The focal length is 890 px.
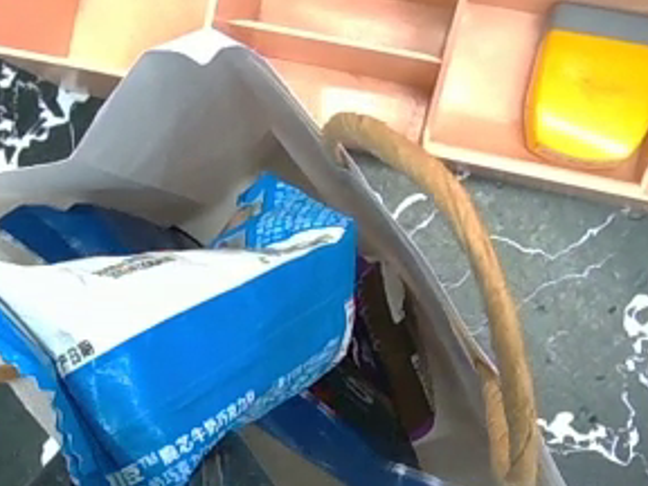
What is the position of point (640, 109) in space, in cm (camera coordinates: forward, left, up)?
(33.2, -10.9, 4.5)

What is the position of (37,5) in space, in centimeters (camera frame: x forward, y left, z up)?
(35.0, 11.4, 9.4)

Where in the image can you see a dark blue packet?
(392, 462)

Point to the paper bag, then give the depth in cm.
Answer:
(156, 79), 18.9 cm

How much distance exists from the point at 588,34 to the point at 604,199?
0.07m

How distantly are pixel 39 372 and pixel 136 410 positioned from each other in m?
0.01

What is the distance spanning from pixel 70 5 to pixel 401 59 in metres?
0.15

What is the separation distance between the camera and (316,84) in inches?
14.89

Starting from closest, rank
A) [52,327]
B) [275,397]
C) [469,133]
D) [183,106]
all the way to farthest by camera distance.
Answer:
[52,327] < [275,397] < [183,106] < [469,133]

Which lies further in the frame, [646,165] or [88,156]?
[646,165]

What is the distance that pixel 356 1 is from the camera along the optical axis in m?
0.38

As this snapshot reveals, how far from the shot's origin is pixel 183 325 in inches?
4.96

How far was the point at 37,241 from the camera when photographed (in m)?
0.21

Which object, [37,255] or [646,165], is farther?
[646,165]

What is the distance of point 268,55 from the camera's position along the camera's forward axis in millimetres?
376

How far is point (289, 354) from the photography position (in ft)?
0.47

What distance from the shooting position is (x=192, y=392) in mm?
126

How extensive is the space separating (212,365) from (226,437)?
1.1cm

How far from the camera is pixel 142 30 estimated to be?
39.2cm

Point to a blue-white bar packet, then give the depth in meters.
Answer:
[178, 338], 0.125 meters
